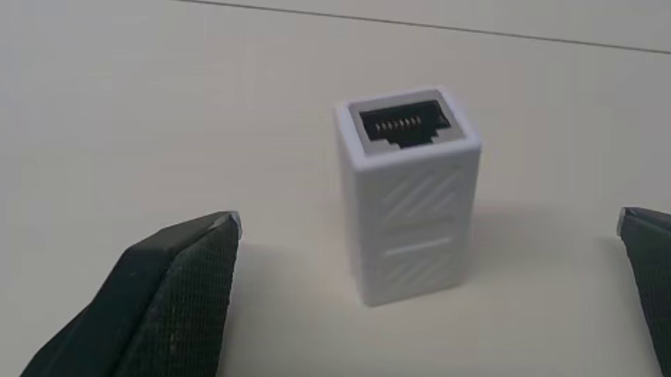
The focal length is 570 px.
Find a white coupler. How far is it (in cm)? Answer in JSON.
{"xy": [409, 197], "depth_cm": 8.6}
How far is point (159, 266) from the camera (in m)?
0.070
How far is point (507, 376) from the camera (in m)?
0.091
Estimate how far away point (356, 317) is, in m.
0.098
